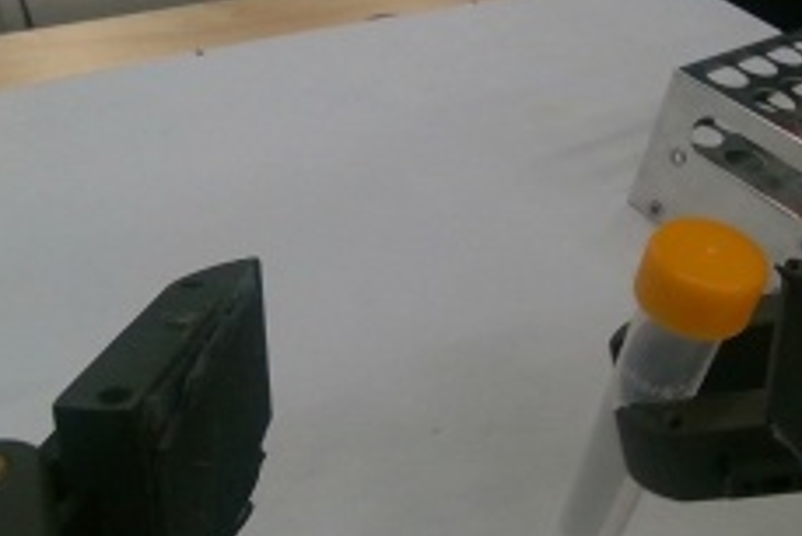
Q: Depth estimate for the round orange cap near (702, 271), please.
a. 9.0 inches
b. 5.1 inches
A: b
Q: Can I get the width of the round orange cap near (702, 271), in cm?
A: 2.0 centimetres
